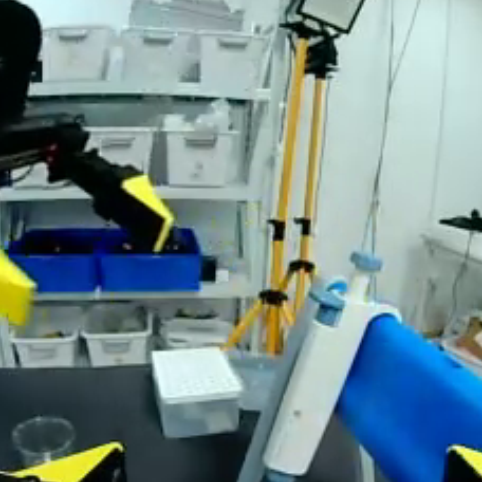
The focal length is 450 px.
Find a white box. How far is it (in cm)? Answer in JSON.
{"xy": [193, 379], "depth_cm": 56.4}
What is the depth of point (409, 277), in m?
2.840
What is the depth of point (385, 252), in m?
2.721
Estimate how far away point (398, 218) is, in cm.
268.3
